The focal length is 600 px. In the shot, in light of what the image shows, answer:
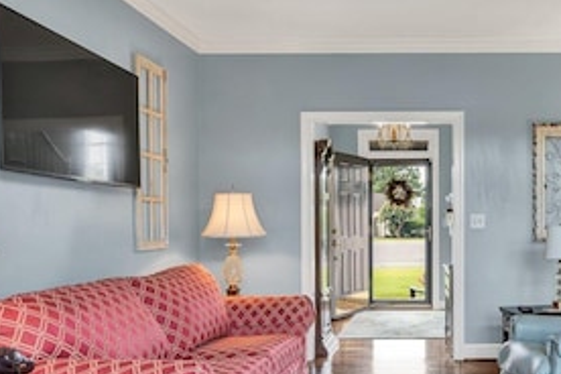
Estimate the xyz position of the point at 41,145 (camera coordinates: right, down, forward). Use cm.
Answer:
(-107, -18, 323)

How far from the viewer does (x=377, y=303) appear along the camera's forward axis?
26.7 ft

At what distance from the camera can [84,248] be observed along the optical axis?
144 inches

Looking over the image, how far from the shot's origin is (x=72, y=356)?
2.59m

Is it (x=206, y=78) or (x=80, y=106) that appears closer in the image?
(x=80, y=106)

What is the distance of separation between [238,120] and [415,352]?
2540 millimetres

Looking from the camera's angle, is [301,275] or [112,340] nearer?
[112,340]

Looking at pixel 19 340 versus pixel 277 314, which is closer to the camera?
pixel 19 340

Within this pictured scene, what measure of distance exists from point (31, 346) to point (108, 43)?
2.13 m

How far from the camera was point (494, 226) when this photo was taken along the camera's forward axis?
15.4ft

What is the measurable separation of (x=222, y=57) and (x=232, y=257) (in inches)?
67.9

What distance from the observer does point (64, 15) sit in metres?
3.65

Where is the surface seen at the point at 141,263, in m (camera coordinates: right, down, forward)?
(-0.87, 0.52, 4.29)

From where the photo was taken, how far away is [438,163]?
302 inches

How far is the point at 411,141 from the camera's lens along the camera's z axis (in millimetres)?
7949

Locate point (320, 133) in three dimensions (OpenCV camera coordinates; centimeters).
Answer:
(51, -62, 720)

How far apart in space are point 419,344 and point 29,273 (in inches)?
141

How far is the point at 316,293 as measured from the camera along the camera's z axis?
5.07m

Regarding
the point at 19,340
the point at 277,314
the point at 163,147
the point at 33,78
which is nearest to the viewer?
the point at 19,340

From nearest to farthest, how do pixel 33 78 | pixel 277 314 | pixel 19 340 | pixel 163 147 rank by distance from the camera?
1. pixel 19 340
2. pixel 33 78
3. pixel 277 314
4. pixel 163 147

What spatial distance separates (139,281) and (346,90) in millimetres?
2398

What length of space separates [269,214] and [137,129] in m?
1.44
